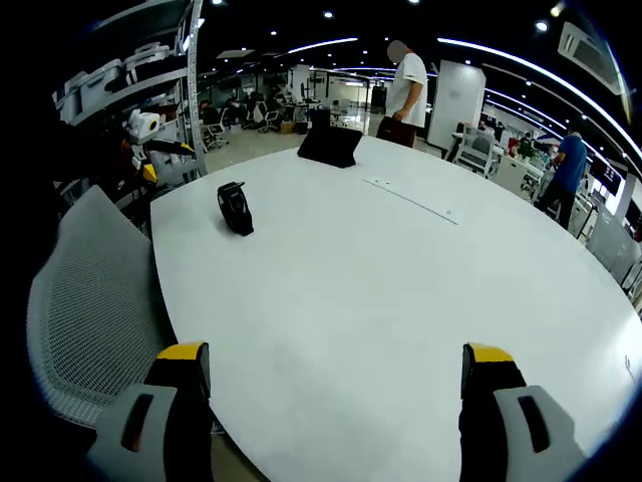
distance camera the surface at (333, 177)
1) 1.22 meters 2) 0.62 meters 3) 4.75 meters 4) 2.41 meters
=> 2) 0.62 meters
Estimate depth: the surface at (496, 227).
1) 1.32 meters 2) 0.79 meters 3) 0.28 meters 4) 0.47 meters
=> 4) 0.47 meters
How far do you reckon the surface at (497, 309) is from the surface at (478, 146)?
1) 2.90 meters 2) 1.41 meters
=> 1) 2.90 meters
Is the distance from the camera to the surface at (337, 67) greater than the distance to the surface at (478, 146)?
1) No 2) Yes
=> 2) Yes
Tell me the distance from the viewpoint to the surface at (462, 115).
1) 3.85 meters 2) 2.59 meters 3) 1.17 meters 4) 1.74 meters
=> 1) 3.85 meters
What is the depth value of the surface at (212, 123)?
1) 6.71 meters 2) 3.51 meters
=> 2) 3.51 meters
